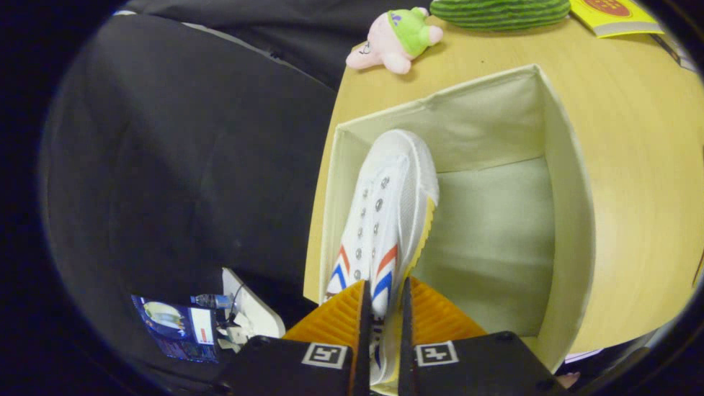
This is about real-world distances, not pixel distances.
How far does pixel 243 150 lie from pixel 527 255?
0.872 metres

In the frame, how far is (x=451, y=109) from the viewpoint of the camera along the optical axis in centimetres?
16.8

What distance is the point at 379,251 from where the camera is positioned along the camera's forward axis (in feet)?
0.427

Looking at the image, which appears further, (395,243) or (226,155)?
(226,155)

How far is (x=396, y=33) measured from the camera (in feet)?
1.073

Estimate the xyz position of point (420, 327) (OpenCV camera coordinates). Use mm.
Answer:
(27, 66, 83)

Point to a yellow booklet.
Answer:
(610, 11)

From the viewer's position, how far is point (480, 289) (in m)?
0.227

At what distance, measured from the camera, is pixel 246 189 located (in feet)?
2.699

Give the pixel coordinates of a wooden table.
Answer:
[640,163]

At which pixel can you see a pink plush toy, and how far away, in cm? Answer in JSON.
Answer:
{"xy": [392, 44], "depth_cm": 35.1}

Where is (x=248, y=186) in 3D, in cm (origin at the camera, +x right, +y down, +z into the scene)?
(-39.7, -4.7, 82.2)

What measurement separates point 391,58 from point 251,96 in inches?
22.51

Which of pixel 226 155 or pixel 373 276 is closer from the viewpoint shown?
pixel 373 276

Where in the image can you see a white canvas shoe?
(386, 213)

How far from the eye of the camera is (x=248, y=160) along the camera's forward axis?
2.608 feet

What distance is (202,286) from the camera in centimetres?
78.4

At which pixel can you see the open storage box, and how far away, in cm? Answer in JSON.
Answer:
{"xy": [565, 213], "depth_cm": 13.1}

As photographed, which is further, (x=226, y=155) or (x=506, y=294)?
(x=226, y=155)

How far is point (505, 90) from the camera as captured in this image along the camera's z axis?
0.129 m

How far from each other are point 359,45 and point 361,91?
294 millimetres

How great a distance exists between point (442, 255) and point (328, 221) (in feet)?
0.523

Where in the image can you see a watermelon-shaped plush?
(500, 3)
